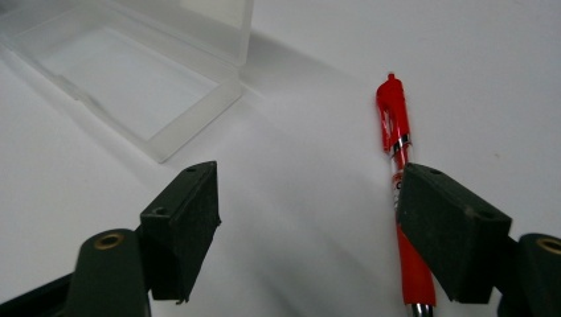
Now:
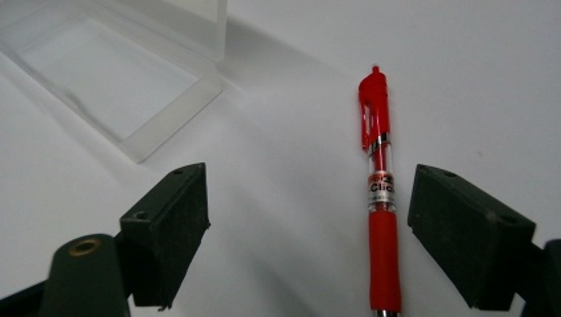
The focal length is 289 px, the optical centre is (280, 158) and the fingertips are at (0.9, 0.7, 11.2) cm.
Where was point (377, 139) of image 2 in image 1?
[398, 141]
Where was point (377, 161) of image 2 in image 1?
[399, 161]
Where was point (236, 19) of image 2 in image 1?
[254, 30]
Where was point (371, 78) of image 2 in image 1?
[387, 84]
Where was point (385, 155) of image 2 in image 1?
[407, 155]
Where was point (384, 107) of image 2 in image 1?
[402, 111]
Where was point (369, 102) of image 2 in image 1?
[388, 106]
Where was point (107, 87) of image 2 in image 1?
[128, 91]
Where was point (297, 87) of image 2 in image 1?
[315, 93]
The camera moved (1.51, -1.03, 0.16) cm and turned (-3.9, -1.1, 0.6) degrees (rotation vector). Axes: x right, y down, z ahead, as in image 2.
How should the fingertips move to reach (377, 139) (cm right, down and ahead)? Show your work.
Same point in image 1: (398, 141)
Lens distortion: small
Without the rotation = (398, 141) rotated by (3.9, 1.1, -0.6) degrees = (405, 120)
Shift in x = 405 - 377 = 28 px
Pixels from centre = 405 - 280 = 125 px
Depth = (focal length × move right - pixels from centre × move ahead) / shift = (289 × 1.51 - 125 × 0.16) / 28 = (436.39 - 20) / 28 = 416.39 / 28 = 14.9 cm
Right of the camera = (x - centre x) × depth / focal length = (377 - 280) × 14.9 / 289 = 5.0 cm
Down from the camera = (y - centre y) × depth / focal length = (139 - 158) × 14.9 / 289 = -1.0 cm
From the fingertips = (right, down, depth) - fingertips = (5.0, -1.0, 14.9) - (0.9, 0.7, 11.2) = (4.1, -1.7, 3.7) cm
Between the fingers? no
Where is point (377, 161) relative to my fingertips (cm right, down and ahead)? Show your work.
Same point in image 1: (399, 161)
Lens distortion: small
Without the rotation = (399, 161) rotated by (3.9, 1.1, -0.6) degrees = (406, 140)
Shift in x = 406 - 377 = 29 px
Pixels from centre = 406 - 280 = 126 px
Depth = (focal length × move right - pixels from centre × move ahead) / shift = (289 × 1.51 - 126 × 0.16) / 29 = (436.39 - 20.16) / 29 = 416.23 / 29 = 14.4 cm
Right of the camera = (x - centre x) × depth / focal length = (377 - 280) × 14.4 / 289 = 4.8 cm
Down from the camera = (y - centre y) × depth / focal length = (161 - 158) × 14.4 / 289 = 0.1 cm
From the fingertips = (right, down, depth) - fingertips = (4.8, 0.1, 14.4) - (0.9, 0.7, 11.2) = (3.9, -0.6, 3.2) cm
Between the fingers? no
